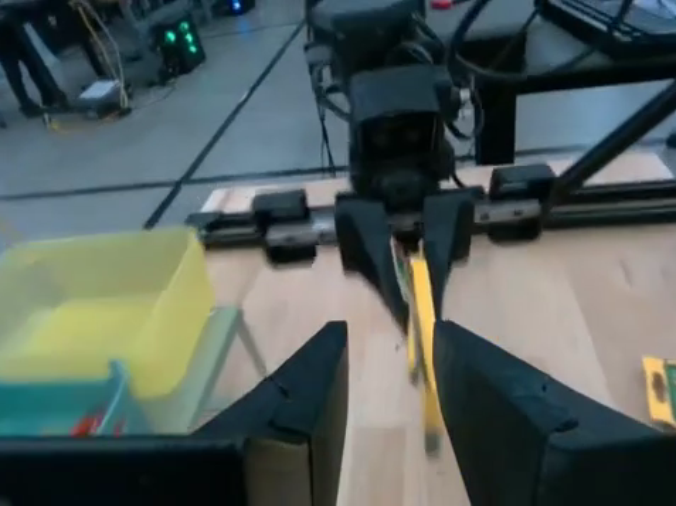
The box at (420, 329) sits 10.0 centimeters from the gripper's fingertips.
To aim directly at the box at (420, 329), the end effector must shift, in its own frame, down.
